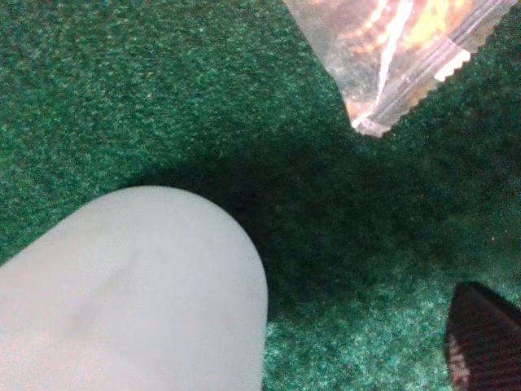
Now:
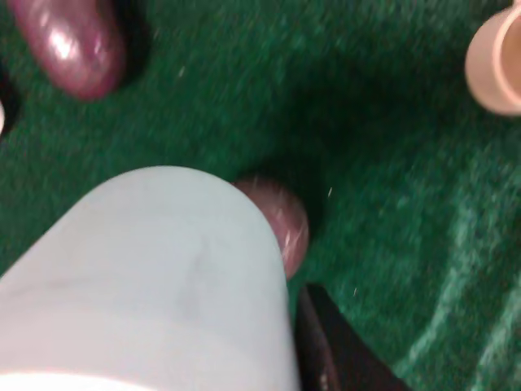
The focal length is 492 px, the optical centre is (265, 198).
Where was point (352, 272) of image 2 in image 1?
out of view
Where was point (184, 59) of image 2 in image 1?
out of view
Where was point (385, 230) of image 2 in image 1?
out of view
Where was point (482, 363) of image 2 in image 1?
out of view
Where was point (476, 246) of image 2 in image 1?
out of view
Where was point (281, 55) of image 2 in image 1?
out of view
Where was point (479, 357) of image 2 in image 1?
out of view
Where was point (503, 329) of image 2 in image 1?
out of view
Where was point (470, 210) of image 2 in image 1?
out of view
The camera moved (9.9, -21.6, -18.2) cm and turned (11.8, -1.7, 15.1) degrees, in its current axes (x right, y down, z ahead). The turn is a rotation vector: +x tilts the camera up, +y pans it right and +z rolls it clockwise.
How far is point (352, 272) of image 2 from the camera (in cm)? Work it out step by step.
In image 1: out of view, so can't triangulate
Estimated depth ≈ 30.4 cm
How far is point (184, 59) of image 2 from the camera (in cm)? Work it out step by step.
In image 1: out of view, so can't triangulate
Estimated depth ≈ 28.1 cm
